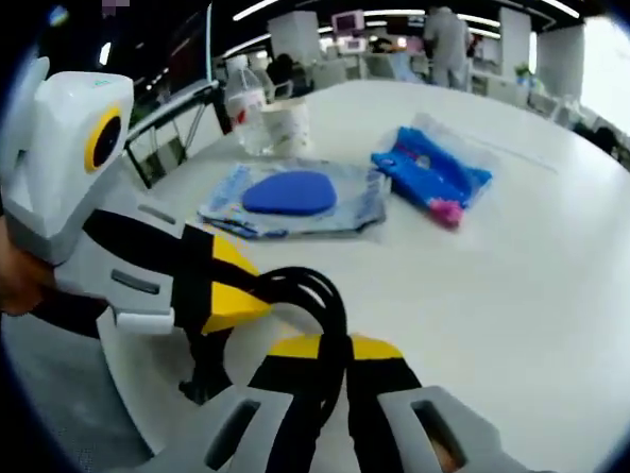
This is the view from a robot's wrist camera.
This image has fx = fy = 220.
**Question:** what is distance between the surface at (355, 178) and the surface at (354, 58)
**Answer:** 3600 mm

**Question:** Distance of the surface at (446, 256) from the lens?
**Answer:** 161 mm

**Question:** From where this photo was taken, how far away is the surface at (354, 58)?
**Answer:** 2622 mm

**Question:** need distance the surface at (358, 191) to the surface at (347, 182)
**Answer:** 22 mm

